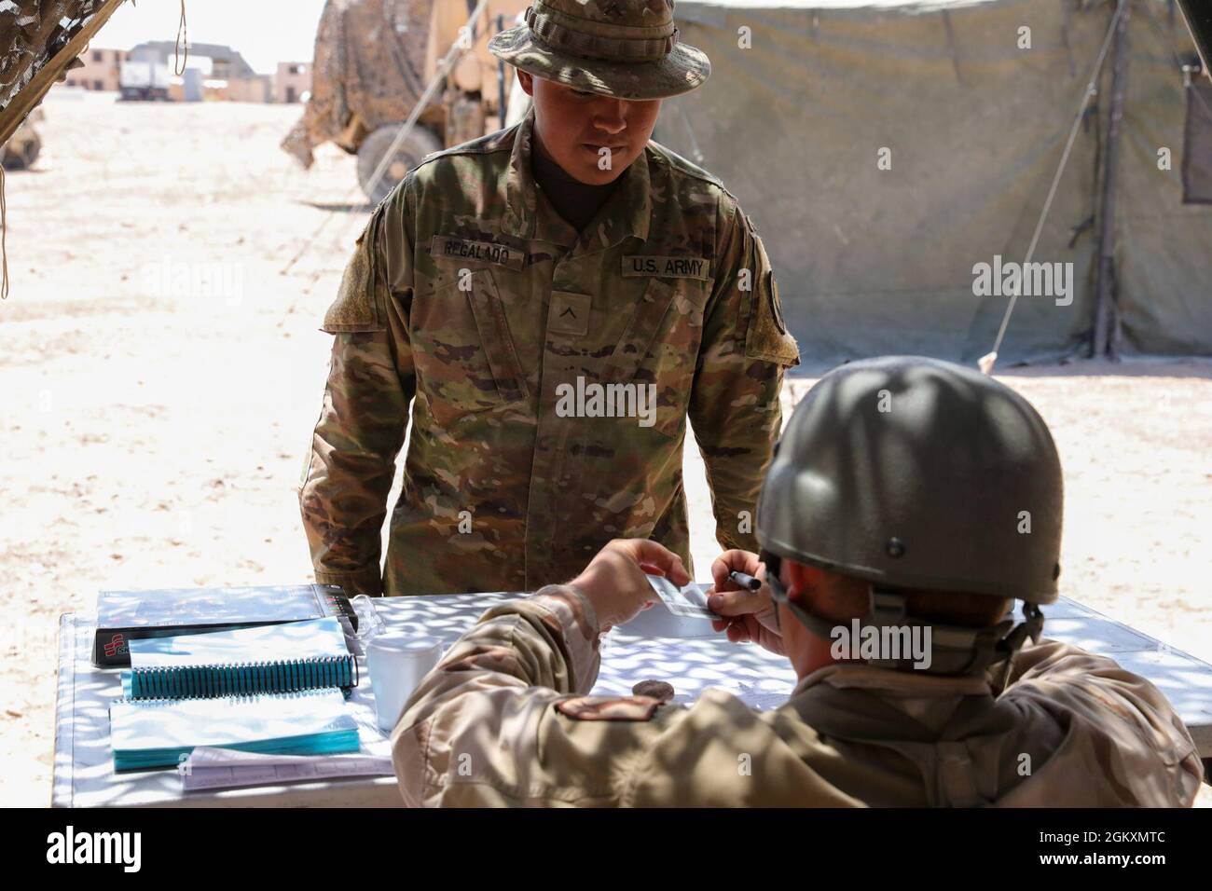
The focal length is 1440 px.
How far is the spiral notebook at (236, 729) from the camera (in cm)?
207.8
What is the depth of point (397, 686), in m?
2.111
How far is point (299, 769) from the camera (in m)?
1.979
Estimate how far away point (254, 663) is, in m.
2.279
